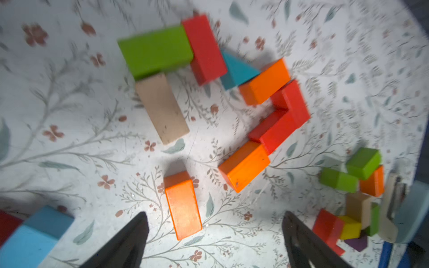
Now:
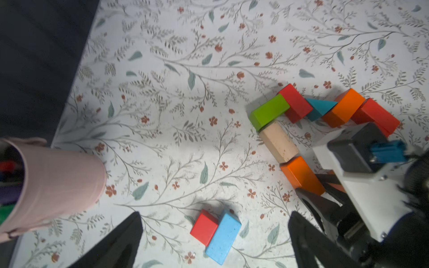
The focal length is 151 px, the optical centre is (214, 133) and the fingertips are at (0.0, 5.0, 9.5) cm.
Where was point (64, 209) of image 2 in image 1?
out of view
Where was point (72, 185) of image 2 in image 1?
out of view
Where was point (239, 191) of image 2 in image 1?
[83, 179]
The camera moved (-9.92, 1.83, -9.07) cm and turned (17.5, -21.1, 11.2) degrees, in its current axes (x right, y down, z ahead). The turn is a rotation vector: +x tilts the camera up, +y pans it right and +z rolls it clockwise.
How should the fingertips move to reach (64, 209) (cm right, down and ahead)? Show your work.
Match in image 1: out of view, so can't triangulate
Depth ~ 19.0 cm
Right of the camera ~ -19.0 cm
Down from the camera ~ 9.0 cm
Offset = (right, down, depth) - fingertips = (-19.0, 9.0, 19.0) - (0.0, 5.0, 9.5) = (-19.0, 4.0, 9.5) cm
Would the fingertips close on that exact spot? no
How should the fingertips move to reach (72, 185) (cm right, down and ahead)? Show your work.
Match in image 1: out of view, so can't triangulate
Depth ~ 19.4 cm
Right of the camera ~ -18.3 cm
Down from the camera ~ 6.2 cm
Offset = (right, down, depth) - fingertips = (-18.3, 6.2, 19.4) - (0.0, 5.0, 9.5) = (-18.3, 1.2, 9.9) cm
Would the fingertips close on that exact spot? no
